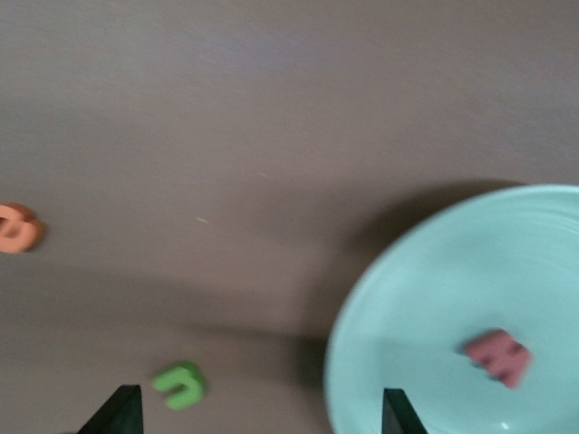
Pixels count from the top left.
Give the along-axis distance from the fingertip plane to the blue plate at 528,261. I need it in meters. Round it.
Looks like 0.05 meters.
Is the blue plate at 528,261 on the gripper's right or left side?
Confirmed: right.
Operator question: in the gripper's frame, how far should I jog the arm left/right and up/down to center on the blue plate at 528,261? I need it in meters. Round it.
Go 0.14 meters right and 0.05 meters up.
